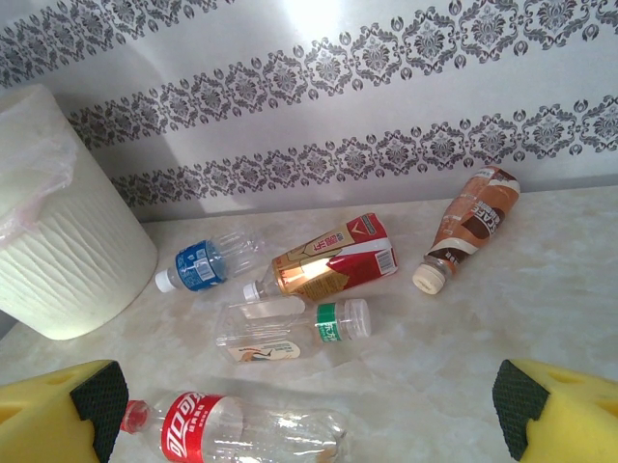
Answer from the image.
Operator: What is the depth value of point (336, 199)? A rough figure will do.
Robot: Looks like 0.60 m.
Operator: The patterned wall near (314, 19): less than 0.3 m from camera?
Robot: no
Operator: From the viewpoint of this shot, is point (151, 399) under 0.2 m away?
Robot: no
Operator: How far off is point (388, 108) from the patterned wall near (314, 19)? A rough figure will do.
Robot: It comes to 0.14 m.
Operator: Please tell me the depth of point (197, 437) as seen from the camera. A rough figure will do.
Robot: Its depth is about 0.32 m.
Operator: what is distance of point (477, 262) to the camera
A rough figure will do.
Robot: It's about 0.43 m away.
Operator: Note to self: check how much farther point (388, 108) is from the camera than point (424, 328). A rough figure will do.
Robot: 0.09 m farther.
